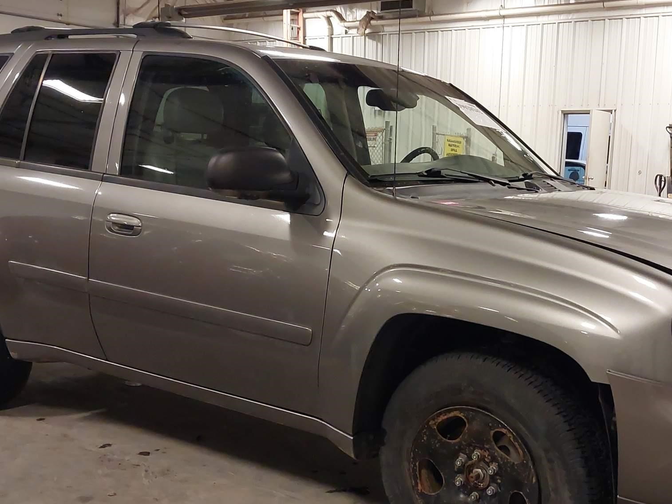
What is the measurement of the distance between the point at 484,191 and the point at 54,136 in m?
1.74

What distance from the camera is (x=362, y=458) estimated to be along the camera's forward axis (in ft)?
8.72

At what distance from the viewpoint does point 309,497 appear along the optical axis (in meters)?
3.03

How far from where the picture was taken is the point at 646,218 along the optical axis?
8.56 ft

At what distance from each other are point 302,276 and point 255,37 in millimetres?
1191

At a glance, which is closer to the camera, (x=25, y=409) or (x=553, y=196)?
(x=553, y=196)

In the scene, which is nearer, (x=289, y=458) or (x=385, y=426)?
(x=385, y=426)

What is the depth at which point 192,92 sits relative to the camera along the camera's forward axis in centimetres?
313

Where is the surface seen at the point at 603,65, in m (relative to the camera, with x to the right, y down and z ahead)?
(4.17, -2.89, 12.99)

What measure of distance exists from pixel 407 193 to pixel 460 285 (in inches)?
20.3

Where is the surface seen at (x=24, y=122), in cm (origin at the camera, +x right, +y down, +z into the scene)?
(-128, -53, 361)

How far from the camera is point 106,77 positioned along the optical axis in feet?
11.0

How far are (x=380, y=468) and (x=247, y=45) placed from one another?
5.17 feet

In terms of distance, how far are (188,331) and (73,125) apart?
1.03 meters

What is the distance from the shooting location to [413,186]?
9.27ft

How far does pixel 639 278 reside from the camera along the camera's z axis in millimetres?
2077

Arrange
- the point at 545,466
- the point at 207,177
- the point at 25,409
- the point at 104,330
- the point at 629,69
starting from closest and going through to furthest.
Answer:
the point at 545,466 → the point at 207,177 → the point at 104,330 → the point at 25,409 → the point at 629,69

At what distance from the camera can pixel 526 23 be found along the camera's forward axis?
13781 millimetres

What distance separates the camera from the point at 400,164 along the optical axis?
296cm

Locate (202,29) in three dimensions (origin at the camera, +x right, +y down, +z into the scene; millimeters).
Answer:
(-515, -865, 3397)

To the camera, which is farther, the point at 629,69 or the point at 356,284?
the point at 629,69

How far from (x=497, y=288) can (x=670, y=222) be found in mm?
708

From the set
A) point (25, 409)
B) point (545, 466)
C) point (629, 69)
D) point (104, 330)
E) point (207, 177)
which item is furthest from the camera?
point (629, 69)
